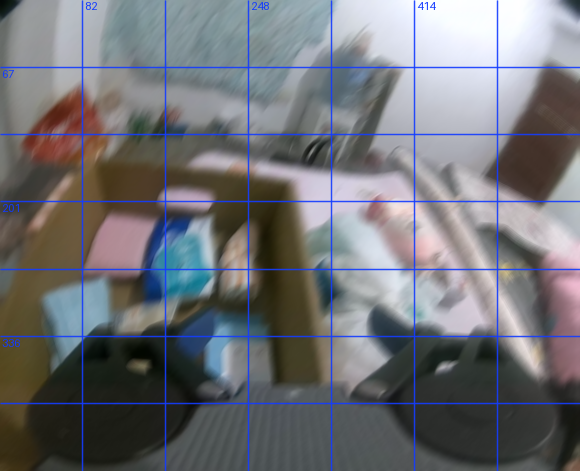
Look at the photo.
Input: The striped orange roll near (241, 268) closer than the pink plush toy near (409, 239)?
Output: Yep.
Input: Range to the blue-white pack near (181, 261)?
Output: About 30.3 centimetres.
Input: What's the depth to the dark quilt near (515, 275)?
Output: About 55.0 centimetres.
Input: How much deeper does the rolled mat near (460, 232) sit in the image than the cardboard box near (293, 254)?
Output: About 27.2 centimetres.
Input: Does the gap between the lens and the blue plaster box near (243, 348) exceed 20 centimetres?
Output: Yep.
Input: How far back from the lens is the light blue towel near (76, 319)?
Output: About 21.2 centimetres.
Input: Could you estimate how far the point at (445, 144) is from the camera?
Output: About 207.4 centimetres.
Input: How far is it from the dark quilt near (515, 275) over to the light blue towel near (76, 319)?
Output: About 89.5 centimetres.
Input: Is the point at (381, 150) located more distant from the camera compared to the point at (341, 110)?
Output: Yep.
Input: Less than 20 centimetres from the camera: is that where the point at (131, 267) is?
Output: Nope.
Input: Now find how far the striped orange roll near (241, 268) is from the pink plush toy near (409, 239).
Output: About 24.5 centimetres.
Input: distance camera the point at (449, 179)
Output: About 80.3 centimetres.
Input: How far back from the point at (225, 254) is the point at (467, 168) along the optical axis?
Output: About 198.3 centimetres.
